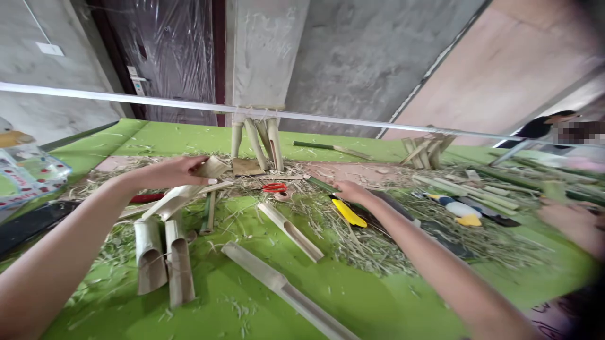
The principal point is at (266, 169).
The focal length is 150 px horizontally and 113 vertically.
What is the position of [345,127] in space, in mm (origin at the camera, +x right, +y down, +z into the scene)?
(1291, -913, 2459)

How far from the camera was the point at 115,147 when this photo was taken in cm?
62.0

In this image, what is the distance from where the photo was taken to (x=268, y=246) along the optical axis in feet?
1.029

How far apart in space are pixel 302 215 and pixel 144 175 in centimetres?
36.4

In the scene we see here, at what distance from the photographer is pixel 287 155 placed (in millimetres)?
794

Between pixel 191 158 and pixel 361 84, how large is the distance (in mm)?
2613

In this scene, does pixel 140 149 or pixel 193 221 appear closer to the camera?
pixel 193 221

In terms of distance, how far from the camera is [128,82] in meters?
1.376

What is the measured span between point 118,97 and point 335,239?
81.5 centimetres

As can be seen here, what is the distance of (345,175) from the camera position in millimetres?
668

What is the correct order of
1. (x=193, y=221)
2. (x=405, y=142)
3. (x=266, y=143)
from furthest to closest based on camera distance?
(x=405, y=142)
(x=266, y=143)
(x=193, y=221)

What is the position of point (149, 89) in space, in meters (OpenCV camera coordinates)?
(-1.135, -1.037, 1.465)

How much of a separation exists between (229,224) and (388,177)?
78.1 cm

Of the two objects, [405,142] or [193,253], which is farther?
[405,142]

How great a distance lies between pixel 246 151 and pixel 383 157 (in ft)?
2.907

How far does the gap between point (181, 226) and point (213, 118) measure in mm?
1887

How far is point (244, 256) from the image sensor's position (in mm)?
265

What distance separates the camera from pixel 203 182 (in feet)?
0.834

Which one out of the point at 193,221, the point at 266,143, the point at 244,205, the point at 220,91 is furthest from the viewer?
the point at 220,91

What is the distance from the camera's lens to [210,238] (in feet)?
1.036

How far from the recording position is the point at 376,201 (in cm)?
33.6

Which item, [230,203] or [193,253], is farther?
[230,203]

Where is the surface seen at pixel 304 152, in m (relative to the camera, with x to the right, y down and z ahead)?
(0.221, -0.127, 0.856)
